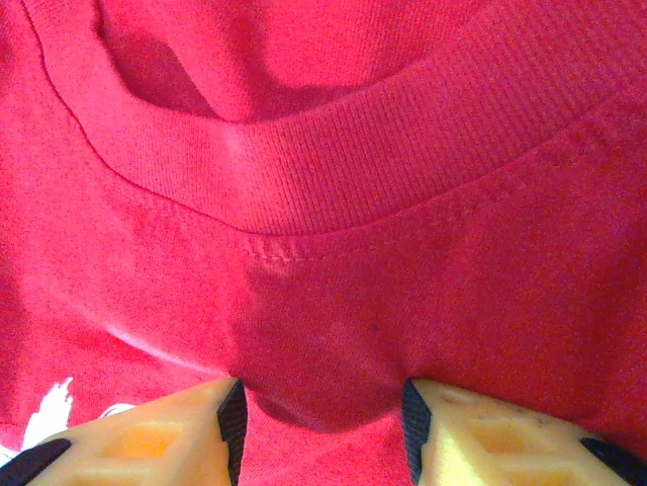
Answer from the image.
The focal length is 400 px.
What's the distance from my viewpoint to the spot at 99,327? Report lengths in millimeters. 111 millimeters.
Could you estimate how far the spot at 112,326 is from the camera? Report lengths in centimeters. 10.7 centimeters.
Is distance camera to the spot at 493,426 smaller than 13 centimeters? Yes.
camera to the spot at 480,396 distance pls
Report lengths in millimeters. 78 millimeters.
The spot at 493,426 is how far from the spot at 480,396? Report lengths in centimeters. 0.8 centimeters.
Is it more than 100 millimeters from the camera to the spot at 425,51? No.
